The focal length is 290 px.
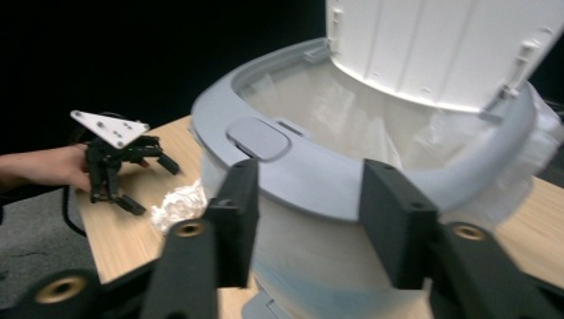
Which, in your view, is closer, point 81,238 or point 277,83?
point 277,83

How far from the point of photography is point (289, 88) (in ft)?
0.893

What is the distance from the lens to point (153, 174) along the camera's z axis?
505 millimetres

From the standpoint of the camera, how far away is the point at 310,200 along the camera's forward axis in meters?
0.115

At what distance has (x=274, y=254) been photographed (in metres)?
0.151

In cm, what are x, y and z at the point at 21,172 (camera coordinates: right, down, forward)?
(-36.1, 1.8, 39.9)

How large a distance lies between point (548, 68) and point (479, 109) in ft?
6.678

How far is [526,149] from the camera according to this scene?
0.149 metres

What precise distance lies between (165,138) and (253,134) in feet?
1.609

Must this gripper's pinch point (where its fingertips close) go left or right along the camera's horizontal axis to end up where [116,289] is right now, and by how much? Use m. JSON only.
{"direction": "left", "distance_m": 0.045}

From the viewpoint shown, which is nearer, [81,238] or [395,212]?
[395,212]

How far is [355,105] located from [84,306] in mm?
265

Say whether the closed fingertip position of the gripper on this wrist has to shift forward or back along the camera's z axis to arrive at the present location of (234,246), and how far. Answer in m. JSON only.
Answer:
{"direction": "back", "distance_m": 0.037}

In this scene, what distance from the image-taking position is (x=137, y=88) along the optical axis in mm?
698

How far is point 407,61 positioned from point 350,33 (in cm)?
5.6

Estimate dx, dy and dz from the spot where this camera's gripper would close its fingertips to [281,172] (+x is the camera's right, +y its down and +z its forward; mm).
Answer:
(-9, -1, 13)

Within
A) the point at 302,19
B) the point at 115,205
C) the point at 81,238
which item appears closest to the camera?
the point at 115,205

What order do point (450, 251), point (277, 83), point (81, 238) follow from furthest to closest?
point (81, 238), point (277, 83), point (450, 251)

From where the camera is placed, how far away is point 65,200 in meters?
0.531

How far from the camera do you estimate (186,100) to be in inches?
30.86

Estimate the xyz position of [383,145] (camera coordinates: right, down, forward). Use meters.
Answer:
(0.096, -0.013, 0.271)

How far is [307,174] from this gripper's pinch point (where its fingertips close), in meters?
0.022

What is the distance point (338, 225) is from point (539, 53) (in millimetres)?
166

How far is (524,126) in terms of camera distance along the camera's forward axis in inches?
5.76

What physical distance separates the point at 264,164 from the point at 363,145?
0.178m

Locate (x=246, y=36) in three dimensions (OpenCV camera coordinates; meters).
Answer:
(-0.096, -0.341, 0.800)

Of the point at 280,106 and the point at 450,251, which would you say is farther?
the point at 280,106
